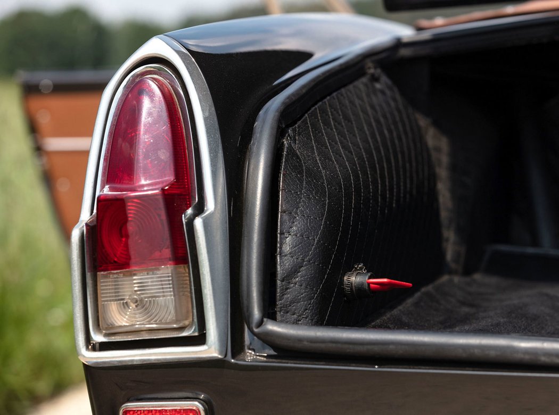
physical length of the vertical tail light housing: 10.2 in
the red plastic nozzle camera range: 37.2 in
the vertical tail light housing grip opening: 3.5 in
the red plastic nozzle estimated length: 1.7 in
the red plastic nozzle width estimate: 0.5 in
